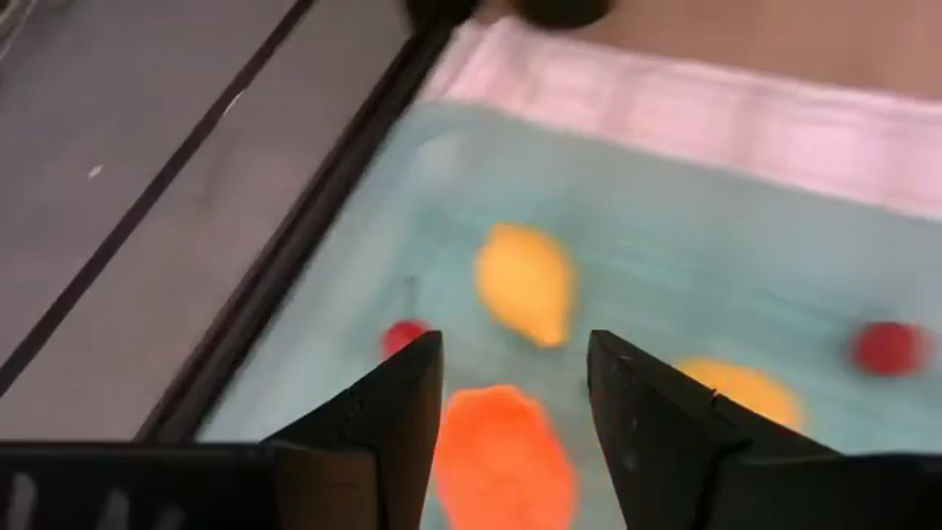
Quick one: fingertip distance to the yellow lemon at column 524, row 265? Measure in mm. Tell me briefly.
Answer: Approximately 101 millimetres.
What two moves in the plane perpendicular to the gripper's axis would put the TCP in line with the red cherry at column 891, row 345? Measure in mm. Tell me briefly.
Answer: You'd move 159 millimetres right and 39 millimetres down.
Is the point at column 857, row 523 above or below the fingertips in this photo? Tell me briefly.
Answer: In the photo, the point at column 857, row 523 is below the fingertips.
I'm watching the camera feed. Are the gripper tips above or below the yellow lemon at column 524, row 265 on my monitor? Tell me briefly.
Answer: The gripper tips appear below the yellow lemon at column 524, row 265 in the image.
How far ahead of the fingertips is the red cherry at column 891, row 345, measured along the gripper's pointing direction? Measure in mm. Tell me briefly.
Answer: I'd say 74 millimetres.
